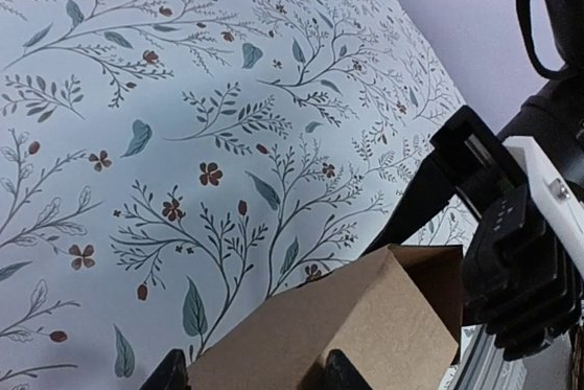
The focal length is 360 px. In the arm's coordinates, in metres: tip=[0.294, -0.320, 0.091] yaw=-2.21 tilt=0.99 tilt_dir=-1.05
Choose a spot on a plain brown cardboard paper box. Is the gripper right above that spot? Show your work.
Plain brown cardboard paper box: pixel (394, 320)
Going straight down, the gripper lands at: (160, 353)
Gap right in the picture ≈ 0.053 m
Gap up in the picture ≈ 0.014 m
Picture right, in the arm's axes = (cos(yaw), sin(yaw)) = (cos(-2.21), sin(-2.21)) = (-0.597, -0.803)
Picture up, in the arm's axes = (-sin(yaw), cos(yaw)) = (0.803, -0.597)
Move = gap right × picture right + gap up × picture up = 0.053 × (-0.597, -0.803) + 0.014 × (0.803, -0.597) = (-0.020, -0.051) m
Target = tip + move = (0.294, -0.320) + (-0.020, -0.051) = (0.274, -0.371) m
Distance to move = √((-0.020)² + (-0.051)²) = 0.055 m
Lined up (within 0.02 m)? 0.055 ≥ 0.02, so no
